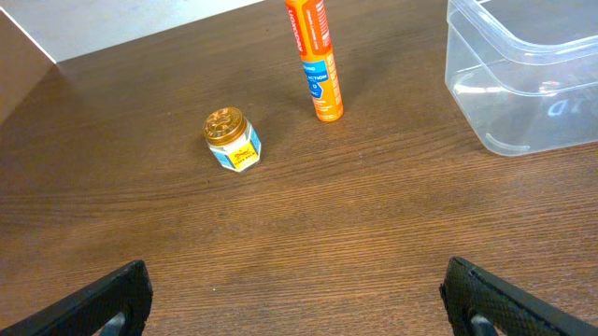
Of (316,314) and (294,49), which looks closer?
(316,314)

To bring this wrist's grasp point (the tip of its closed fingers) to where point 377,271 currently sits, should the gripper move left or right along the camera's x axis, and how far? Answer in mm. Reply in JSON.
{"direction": "right", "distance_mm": 53}

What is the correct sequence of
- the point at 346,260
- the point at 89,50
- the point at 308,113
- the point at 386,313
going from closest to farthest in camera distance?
1. the point at 386,313
2. the point at 346,260
3. the point at 308,113
4. the point at 89,50

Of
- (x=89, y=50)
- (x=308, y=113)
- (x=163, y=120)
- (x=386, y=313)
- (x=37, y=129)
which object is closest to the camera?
(x=386, y=313)

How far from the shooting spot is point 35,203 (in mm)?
349

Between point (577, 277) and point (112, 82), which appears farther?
point (112, 82)

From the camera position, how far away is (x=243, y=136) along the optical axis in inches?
10.52

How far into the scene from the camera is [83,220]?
0.31 metres

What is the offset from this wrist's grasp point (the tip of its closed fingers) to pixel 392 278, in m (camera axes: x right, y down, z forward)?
(0.062, 0.039, 0.105)

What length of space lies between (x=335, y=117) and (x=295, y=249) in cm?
14.0

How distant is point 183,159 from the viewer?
33.0cm

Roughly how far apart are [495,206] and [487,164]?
0.123ft

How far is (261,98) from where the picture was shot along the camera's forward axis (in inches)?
14.24

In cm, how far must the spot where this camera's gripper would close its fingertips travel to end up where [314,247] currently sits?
13.5

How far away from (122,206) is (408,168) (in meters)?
0.28

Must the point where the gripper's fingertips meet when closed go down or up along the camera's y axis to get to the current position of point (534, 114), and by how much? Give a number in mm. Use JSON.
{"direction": "up", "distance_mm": 69}

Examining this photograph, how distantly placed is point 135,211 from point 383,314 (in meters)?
0.25

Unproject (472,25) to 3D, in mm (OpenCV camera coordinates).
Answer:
(117, -98, 205)

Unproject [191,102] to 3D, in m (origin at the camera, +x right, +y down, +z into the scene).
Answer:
(-0.143, -0.087, 0.396)

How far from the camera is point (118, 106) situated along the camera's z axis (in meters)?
0.44

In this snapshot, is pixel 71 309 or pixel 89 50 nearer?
pixel 71 309

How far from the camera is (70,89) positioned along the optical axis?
525mm

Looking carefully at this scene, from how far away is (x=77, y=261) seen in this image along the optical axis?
27.8 centimetres

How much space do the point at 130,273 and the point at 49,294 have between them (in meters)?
0.26

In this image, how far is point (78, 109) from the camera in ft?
1.54

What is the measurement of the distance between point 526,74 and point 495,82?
3.0 centimetres

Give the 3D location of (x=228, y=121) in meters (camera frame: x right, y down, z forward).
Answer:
(-0.063, -0.041, 0.266)
